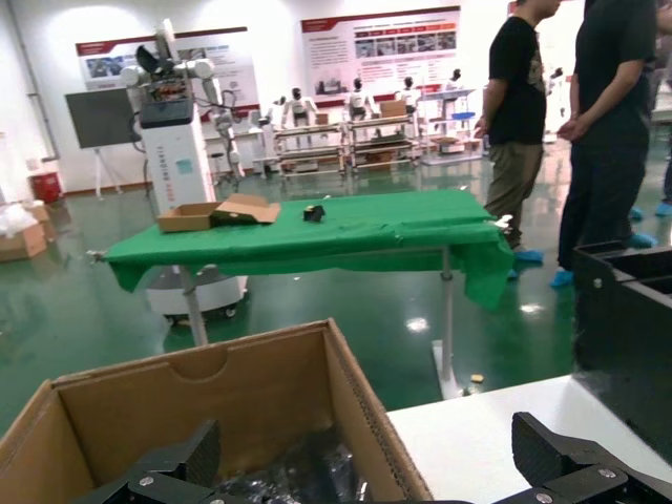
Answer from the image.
<question>Distance of the green-covered table seen at (x=314, y=236) from camera < 70 centimetres? (Y/N)</question>
<answer>N</answer>
<question>Please compute the straight-line distance between point (x=391, y=87) and the green-covered table seen at (x=314, y=236). Round it.</question>
<answer>about 540 centimetres</answer>
<question>Point (x=366, y=25) further away than point (x=154, y=398)? (Y/N)</question>
<answer>Y</answer>
